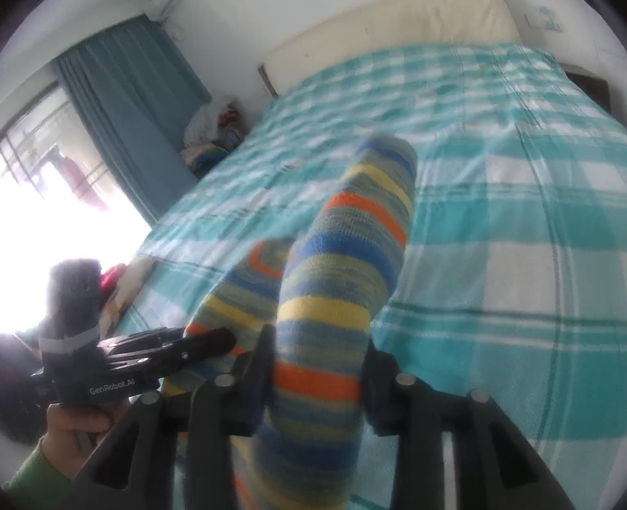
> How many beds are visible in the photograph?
One bed.
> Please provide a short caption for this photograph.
A gripper holds a striped knitted item in front of a bed in a bright bedroom.
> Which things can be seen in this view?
The view includes a black gripper, a striped knitted item, a bed with a checked cover, a headboard, a curtain, a bright window and part of a person's hand.
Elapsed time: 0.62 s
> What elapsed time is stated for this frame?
The stated elapsed time is 0.62 s.
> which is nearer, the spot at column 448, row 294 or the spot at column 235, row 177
The spot at column 448, row 294, I think.
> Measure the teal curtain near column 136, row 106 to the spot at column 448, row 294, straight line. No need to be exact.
About 89 inches apart.
